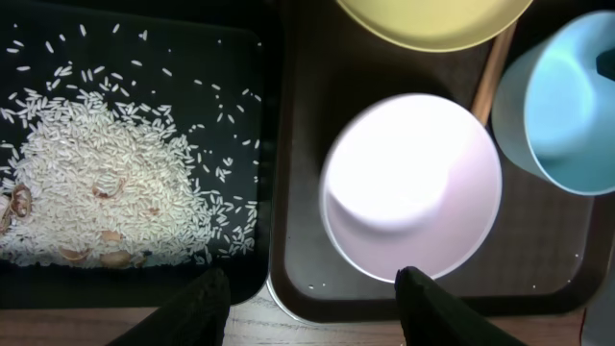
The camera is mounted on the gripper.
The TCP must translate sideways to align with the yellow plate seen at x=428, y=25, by 0.086 metres to the right.
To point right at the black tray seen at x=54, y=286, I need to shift 0.160 metres to the left and 0.077 metres down.
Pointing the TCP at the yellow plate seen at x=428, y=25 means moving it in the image up.
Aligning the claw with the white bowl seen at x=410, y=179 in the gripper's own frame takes 0.077 metres to the right and 0.036 metres down.
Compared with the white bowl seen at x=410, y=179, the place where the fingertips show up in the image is lower.
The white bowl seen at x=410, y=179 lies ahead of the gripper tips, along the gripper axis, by 0.140 metres.
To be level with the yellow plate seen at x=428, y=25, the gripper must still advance 0.180 metres.
